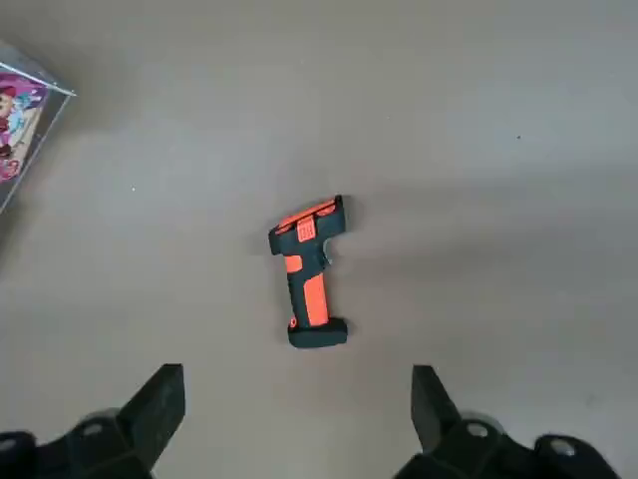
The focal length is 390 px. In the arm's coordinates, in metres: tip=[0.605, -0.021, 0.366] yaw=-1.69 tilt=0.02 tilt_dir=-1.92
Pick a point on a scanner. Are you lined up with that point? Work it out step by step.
Scanner: at (308, 271)
Going straight down, the gripper lands at: (313, 250)
Error right in the image: about -0.007 m
Error up in the image: about -0.028 m
Image right, in the arm's axes = (cos(yaw), sin(yaw)) = (cos(-1.69), sin(-1.69)) = (-0.119, -0.993)
Image up, in the arm's axes = (-sin(yaw), cos(yaw)) = (0.993, -0.119)
Move = error right * image right + error up * image up = -0.007 * (-0.119, -0.993) + (-0.028) * (0.993, -0.119) = (-0.027, 0.010) m
New position = tip + move = (0.605, -0.021) + (-0.027, 0.010) = (0.578, -0.011) m
Length of the move = sqrt((-0.027)^2 + 0.010^2) = 0.029 m
Lined up (within 0.02 m)? 0.029 >= 0.02, so no
